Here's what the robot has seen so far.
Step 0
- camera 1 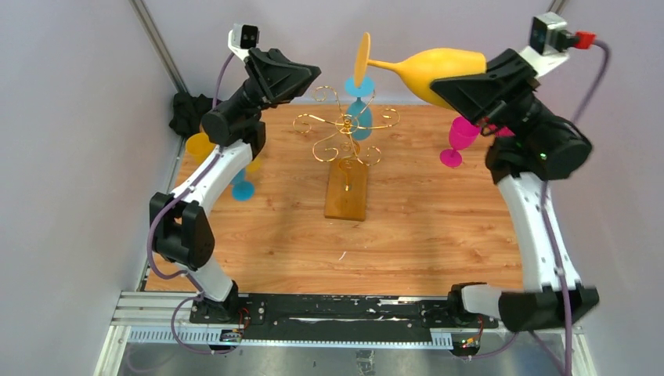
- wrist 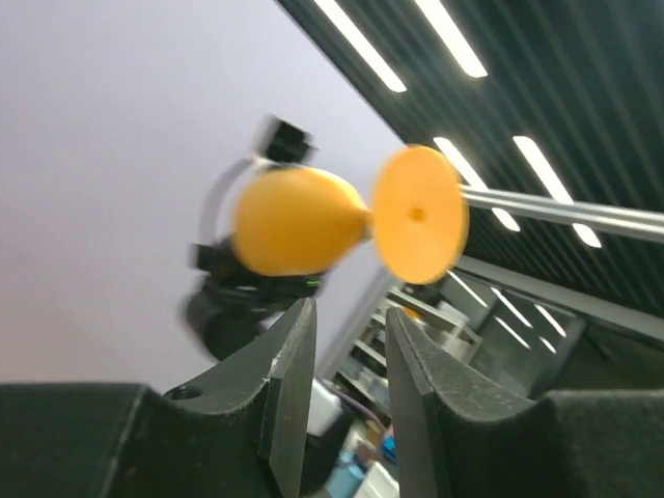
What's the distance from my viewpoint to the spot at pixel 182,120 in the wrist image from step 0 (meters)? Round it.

Roughly 0.73 m from the viewpoint.

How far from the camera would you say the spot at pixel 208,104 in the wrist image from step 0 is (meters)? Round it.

Approximately 0.74 m.

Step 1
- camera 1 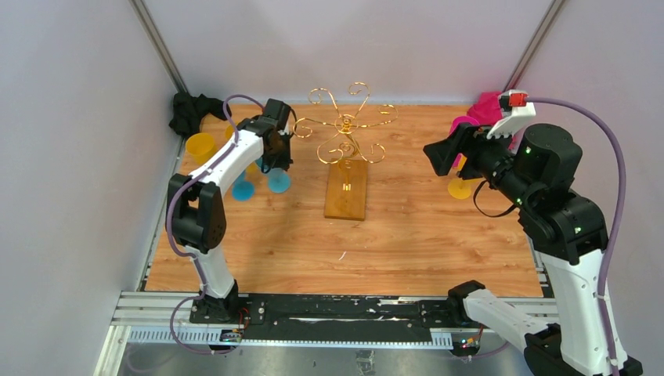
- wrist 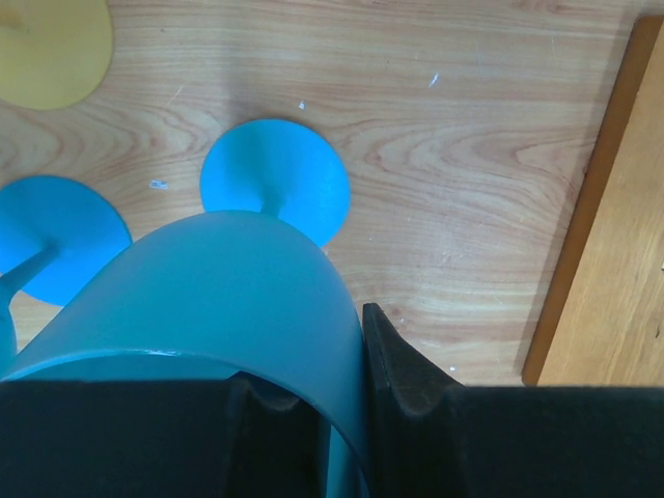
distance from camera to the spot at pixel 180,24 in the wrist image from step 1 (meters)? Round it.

Approximately 0.20 m.

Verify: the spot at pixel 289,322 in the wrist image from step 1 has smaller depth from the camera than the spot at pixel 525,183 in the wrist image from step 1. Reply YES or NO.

YES

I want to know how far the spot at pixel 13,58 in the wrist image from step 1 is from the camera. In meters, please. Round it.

It's about 0.20 m away.

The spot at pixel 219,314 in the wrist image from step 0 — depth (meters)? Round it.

The spot at pixel 219,314 in the wrist image from step 0 sits about 0.45 m away.

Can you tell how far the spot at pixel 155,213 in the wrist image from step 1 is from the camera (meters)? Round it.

Close to 0.24 m.

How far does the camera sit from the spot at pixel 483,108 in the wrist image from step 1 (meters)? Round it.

The spot at pixel 483,108 in the wrist image from step 1 sits about 0.22 m away.

